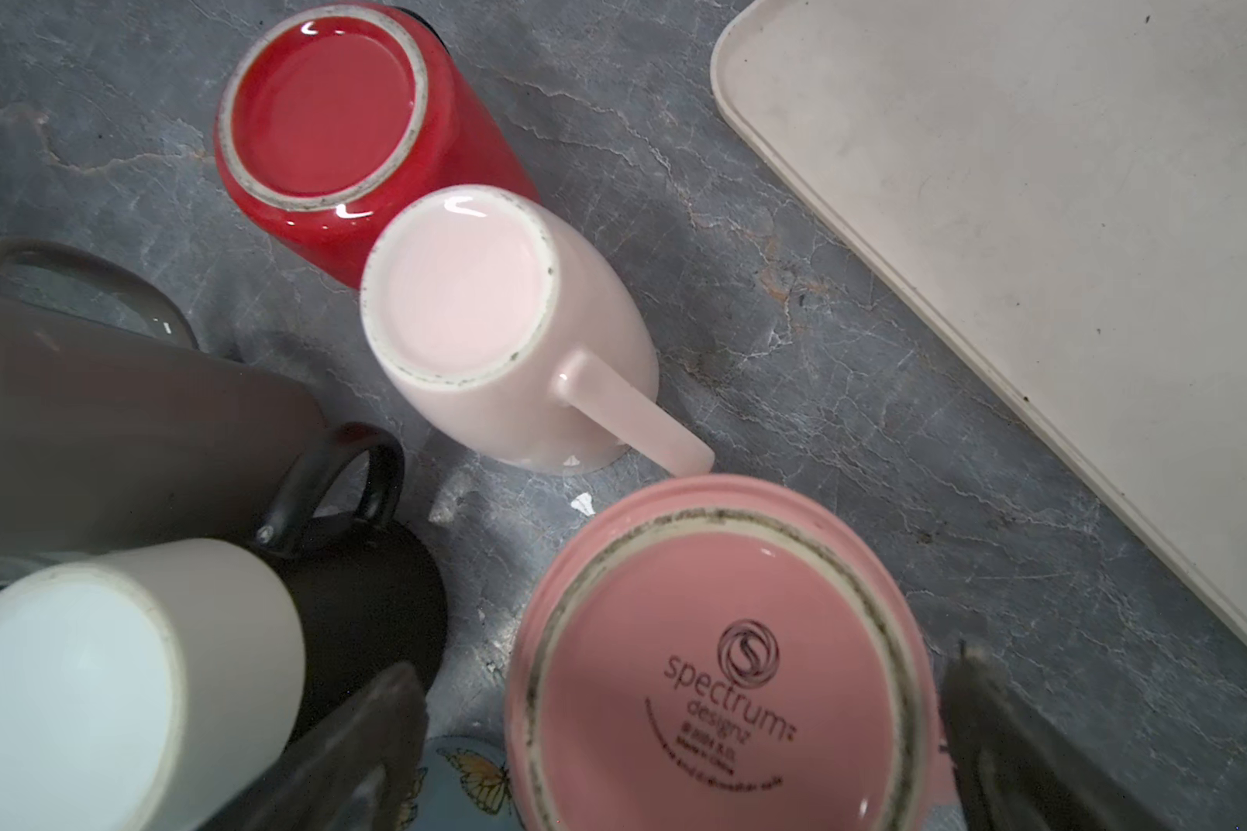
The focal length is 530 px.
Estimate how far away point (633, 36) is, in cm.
26.5
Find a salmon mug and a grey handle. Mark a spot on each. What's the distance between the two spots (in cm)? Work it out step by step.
Salmon mug: pixel (735, 722), depth ~ 9.6 cm
Grey handle: pixel (151, 307), depth ~ 22.0 cm
Difference in the image plane ~ 25.0 cm
Depth difference = 22.0 - 9.6 = 12.4 cm
Distance = sqrt(difference in the image plane**2 + depth difference**2) = sqrt(25.0**2 + 12.4**2) = 27.9 cm
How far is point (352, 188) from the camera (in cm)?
16.1
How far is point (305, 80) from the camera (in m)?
0.17
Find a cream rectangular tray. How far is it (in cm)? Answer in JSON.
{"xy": [1097, 145], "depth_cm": 23.6}
